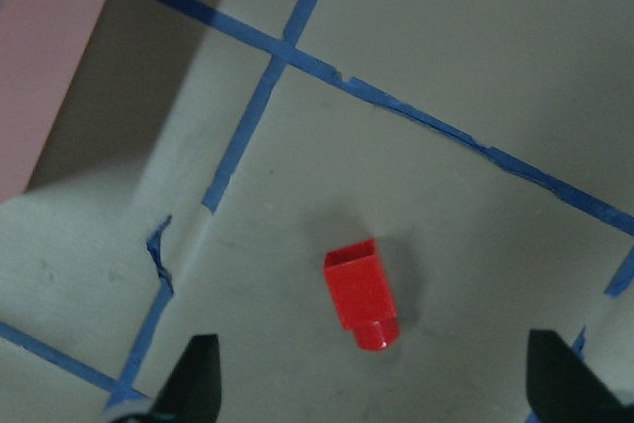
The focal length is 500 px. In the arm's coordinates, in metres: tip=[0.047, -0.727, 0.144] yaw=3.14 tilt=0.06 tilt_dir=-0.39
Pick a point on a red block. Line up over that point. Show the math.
Red block: pixel (354, 273)
Going straight down, the gripper lands at: (369, 257)
Error right in the picture ≈ -0.008 m
Error up in the picture ≈ -0.009 m
Picture right, in the arm's axes = (cos(yaw), sin(yaw)) = (cos(3.14), sin(3.14)) = (-1.000, 0.002)
Picture up, in the arm's axes = (-sin(yaw), cos(yaw)) = (-0.002, -1.000)
Move = error right × picture right + error up × picture up = -0.008 × (-1.000, 0.002) + (-0.009) × (-0.002, -1.000) = (0.008, 0.009) m
Target = tip + move = (0.047, -0.727) + (0.008, 0.009) = (0.055, -0.718) m
Length of the move = √(0.008² + 0.009²) = 0.012 m
Lined up before the move (within 0.02 m)? 0.012 < 0.02, so yes
